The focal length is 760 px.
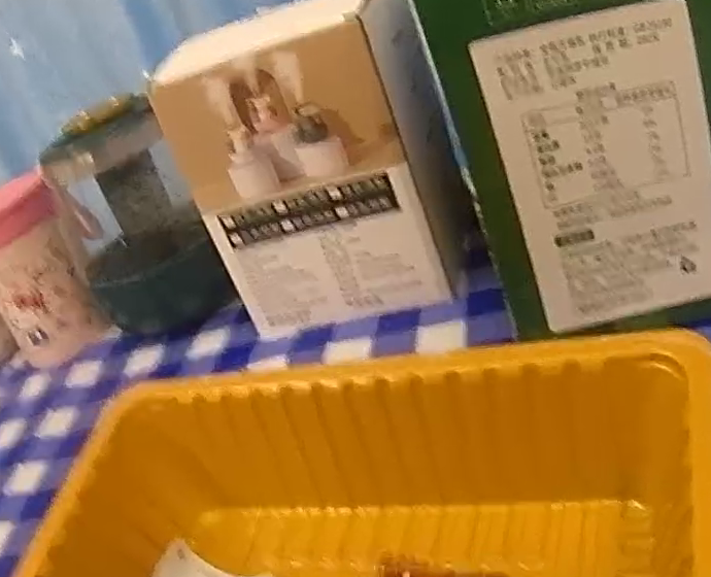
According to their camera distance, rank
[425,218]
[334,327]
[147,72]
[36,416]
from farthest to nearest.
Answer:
1. [147,72]
2. [36,416]
3. [334,327]
4. [425,218]

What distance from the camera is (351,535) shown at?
0.326m

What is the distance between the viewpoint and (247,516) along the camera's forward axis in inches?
14.15

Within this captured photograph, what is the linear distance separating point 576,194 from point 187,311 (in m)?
0.308

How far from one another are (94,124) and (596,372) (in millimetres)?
388

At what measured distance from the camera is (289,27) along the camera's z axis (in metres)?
0.413

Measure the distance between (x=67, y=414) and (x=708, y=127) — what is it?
17.54 inches

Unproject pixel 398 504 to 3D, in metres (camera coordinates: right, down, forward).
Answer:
(0.018, 0.094, 0.329)

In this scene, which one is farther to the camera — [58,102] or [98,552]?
[58,102]

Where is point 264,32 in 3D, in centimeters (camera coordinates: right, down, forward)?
(-5.4, -14.8, 42.5)

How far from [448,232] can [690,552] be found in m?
0.298

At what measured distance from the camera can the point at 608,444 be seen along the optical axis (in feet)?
0.920

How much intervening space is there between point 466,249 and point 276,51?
0.179 m

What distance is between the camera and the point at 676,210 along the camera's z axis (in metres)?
0.335

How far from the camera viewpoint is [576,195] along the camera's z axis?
33.6 centimetres

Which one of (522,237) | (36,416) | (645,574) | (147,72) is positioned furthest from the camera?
(147,72)

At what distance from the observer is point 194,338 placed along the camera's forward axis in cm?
54.3

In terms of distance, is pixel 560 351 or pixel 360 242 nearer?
pixel 560 351

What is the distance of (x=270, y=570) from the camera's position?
1.072 ft

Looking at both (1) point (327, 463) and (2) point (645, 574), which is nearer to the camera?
(2) point (645, 574)

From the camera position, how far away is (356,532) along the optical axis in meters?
0.326

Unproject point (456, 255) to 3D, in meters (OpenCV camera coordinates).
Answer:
(0.063, -0.021, 0.481)

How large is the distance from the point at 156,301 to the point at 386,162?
0.207 m
